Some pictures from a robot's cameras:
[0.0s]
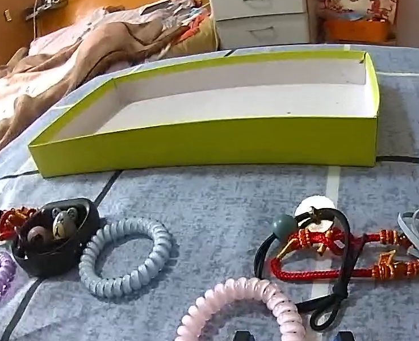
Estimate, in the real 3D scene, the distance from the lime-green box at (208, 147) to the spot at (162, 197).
around 4.2 cm
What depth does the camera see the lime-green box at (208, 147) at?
around 22.1 cm
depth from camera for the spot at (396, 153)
around 19.7 cm
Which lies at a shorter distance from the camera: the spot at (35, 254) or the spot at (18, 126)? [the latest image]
the spot at (35, 254)
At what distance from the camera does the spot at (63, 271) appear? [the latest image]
around 18.0 cm
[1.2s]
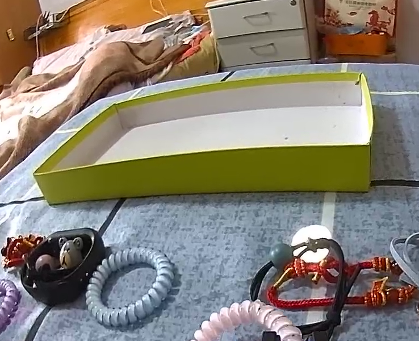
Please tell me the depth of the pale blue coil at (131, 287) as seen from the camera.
around 18.4 cm
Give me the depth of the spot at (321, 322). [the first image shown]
around 11.9 cm
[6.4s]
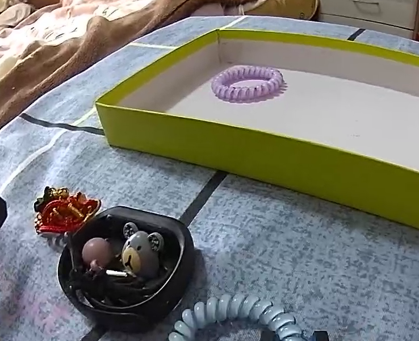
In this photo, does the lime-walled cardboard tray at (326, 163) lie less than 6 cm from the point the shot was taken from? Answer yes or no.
no
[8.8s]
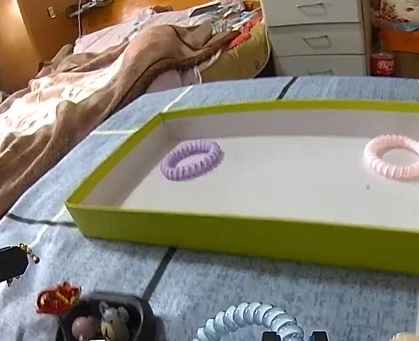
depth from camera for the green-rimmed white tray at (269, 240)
around 17.8 cm
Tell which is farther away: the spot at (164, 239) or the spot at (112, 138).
the spot at (112, 138)
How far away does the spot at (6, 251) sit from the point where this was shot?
around 19.4 cm
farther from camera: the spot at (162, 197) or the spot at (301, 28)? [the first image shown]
the spot at (301, 28)
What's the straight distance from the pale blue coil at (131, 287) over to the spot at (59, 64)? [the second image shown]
around 202.8 cm
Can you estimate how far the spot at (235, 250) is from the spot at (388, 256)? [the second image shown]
around 8.0 cm
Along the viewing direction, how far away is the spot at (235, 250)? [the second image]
around 18.3 cm
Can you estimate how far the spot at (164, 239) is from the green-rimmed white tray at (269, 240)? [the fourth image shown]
around 7.3 cm
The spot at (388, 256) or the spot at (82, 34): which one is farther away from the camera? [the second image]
the spot at (82, 34)
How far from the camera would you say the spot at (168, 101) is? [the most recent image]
around 48.5 cm
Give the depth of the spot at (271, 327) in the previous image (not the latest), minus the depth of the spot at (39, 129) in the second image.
-70.2 cm
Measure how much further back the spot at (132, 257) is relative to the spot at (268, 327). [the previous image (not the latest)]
around 2.3 cm
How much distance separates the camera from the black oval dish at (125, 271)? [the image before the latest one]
around 14.3 cm
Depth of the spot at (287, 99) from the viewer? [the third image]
around 24.2 cm
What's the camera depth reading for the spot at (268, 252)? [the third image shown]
around 14.4 cm
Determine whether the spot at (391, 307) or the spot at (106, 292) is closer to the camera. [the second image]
the spot at (391, 307)
